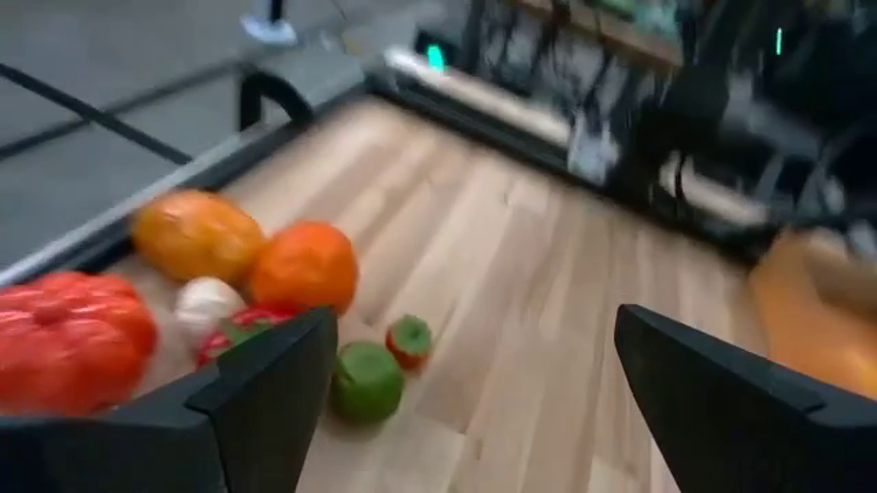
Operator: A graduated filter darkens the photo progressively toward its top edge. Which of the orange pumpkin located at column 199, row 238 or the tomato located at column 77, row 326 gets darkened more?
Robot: the orange pumpkin
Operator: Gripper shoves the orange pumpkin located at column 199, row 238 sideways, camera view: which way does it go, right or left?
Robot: left
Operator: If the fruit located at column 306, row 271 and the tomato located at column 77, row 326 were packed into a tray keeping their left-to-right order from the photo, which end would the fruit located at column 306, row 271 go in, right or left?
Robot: right
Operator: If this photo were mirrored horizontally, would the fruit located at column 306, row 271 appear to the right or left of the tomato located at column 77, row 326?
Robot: left
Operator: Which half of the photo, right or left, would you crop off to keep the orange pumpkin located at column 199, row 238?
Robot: right
